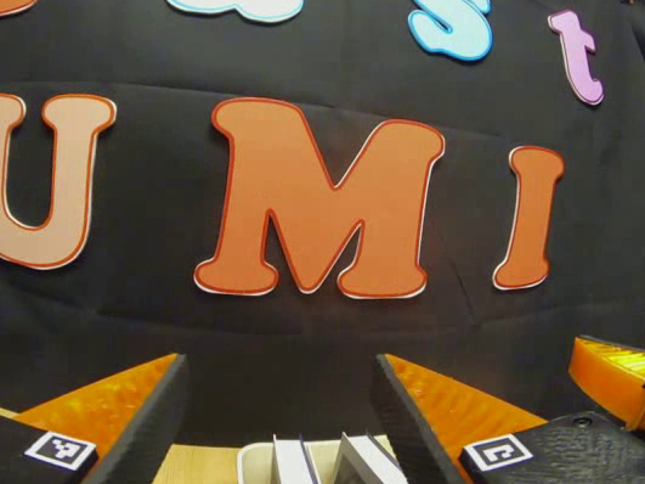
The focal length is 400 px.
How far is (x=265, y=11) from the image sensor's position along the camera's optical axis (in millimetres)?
508

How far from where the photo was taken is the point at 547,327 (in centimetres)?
76.7

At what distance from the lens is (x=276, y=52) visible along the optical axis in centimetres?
52.7

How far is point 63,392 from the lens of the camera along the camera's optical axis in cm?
56.2

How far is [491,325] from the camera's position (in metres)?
0.718

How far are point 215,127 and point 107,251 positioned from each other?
272 mm

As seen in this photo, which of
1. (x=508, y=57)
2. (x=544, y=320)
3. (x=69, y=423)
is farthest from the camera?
(x=544, y=320)

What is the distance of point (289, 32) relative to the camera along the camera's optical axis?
0.525 metres

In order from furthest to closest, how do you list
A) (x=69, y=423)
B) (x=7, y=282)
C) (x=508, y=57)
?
1. (x=508, y=57)
2. (x=7, y=282)
3. (x=69, y=423)

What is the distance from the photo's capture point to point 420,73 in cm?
58.9

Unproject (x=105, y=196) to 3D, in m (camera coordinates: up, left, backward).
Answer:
(0.067, 0.321, -0.508)

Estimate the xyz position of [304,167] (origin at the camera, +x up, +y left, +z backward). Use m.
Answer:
(0.125, 0.026, -0.563)

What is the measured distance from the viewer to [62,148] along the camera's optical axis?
477 mm

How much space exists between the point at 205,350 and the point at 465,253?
480 millimetres

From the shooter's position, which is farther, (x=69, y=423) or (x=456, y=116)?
(x=456, y=116)

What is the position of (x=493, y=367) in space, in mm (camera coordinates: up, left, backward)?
(-320, -371, -749)

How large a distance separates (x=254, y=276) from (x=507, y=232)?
0.470 metres

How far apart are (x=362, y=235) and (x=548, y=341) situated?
1.890 feet

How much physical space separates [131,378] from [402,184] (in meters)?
0.549

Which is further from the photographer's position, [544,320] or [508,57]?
[544,320]

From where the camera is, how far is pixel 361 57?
56.0 centimetres

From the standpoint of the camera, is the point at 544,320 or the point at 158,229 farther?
the point at 544,320

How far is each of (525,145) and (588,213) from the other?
0.271 m
